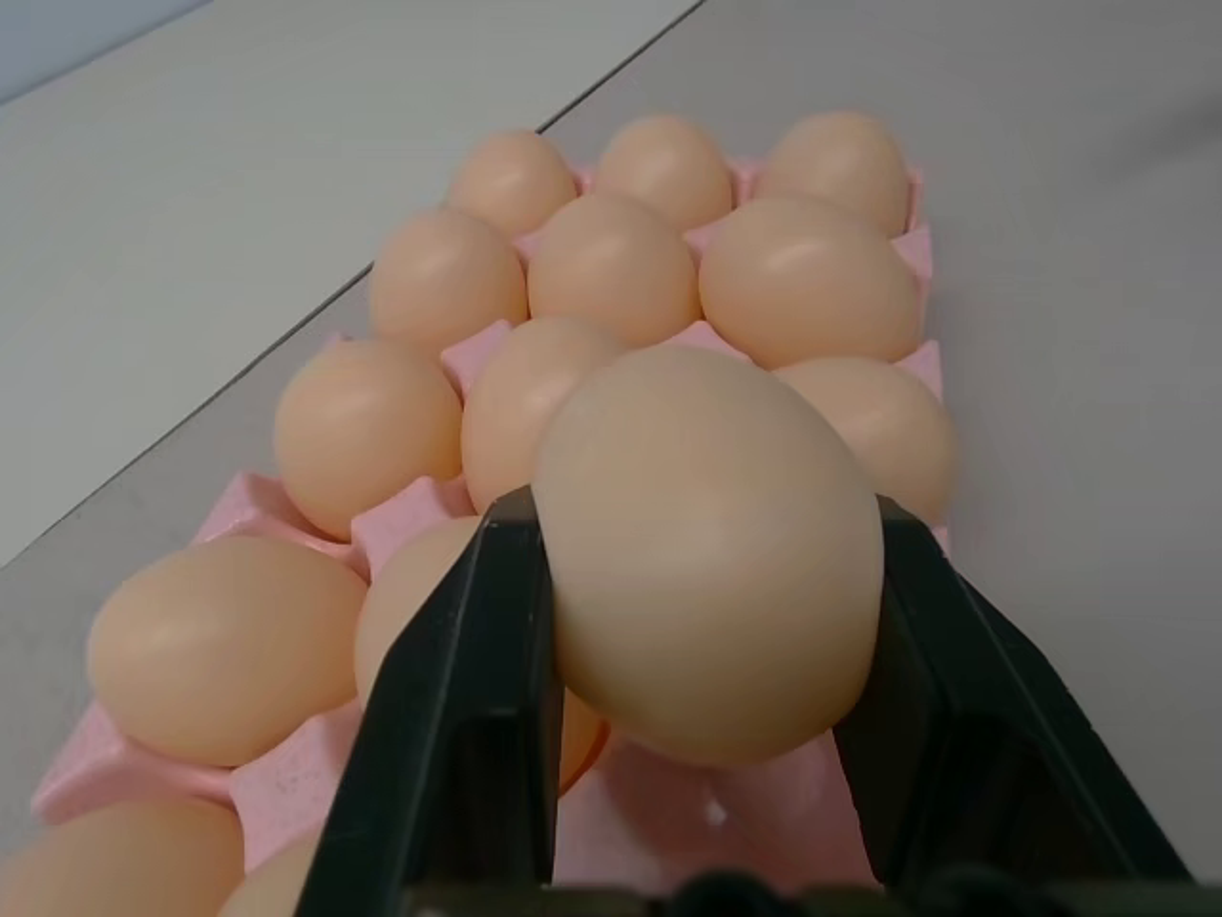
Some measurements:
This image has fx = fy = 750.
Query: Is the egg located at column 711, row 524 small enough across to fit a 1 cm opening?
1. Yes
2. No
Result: 2
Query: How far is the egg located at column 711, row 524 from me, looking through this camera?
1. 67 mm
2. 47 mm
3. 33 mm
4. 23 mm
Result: 1
